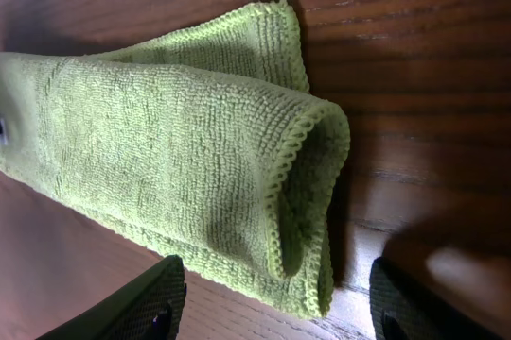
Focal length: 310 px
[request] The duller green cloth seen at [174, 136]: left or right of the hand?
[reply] Compared with the jaws, the duller green cloth seen at [174, 136] is off to the left.
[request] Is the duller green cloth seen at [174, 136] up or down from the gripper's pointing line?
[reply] To aim directly at the duller green cloth seen at [174, 136], the end effector must shift, in its own frame, up.
